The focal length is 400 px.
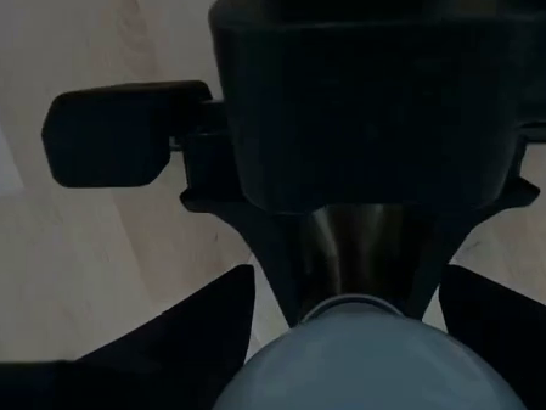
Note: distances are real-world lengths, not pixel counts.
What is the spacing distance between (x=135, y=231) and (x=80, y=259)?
0.110ft

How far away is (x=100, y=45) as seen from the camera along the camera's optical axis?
0.193 metres

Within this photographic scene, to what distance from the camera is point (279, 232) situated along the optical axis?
112 mm

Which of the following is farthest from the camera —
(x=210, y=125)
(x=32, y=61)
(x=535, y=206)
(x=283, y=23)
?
(x=32, y=61)

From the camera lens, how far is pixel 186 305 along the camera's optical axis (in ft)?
0.262

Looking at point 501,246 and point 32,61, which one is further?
point 32,61

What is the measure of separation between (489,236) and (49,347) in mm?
232

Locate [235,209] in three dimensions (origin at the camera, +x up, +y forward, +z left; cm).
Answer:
(-0.1, 11.0, 1.0)

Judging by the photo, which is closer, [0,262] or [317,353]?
[317,353]

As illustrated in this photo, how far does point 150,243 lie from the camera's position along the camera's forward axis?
0.202 meters

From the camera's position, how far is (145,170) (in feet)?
0.358

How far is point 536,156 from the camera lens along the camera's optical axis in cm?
16.7

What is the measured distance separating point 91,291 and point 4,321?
0.054 meters

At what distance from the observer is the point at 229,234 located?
195mm

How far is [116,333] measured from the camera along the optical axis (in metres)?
0.212

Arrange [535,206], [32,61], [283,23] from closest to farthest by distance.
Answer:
1. [283,23]
2. [535,206]
3. [32,61]

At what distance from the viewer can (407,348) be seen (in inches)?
2.40

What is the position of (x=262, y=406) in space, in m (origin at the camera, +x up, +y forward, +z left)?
(-0.030, 0.059, 0.002)

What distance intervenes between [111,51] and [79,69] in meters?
0.018

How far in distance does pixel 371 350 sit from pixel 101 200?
0.176 m

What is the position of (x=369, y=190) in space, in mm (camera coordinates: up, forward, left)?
(2, 60, -15)

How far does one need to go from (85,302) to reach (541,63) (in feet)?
0.722

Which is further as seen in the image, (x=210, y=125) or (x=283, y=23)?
(x=210, y=125)
